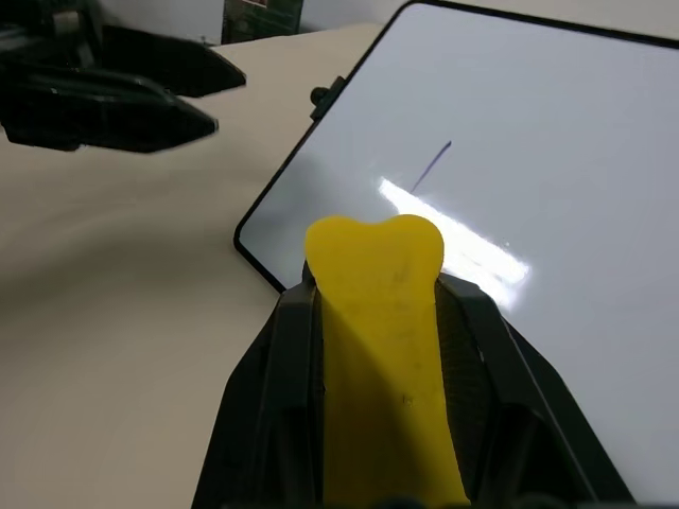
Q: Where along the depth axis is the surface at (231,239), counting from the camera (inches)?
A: 10.4 inches
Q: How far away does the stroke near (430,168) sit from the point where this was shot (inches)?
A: 8.1 inches
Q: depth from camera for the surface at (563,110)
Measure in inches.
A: 7.2 inches
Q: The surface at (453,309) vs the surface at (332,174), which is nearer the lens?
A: the surface at (453,309)
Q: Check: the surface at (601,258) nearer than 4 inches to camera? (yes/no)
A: no
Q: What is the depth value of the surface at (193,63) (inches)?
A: 8.3 inches
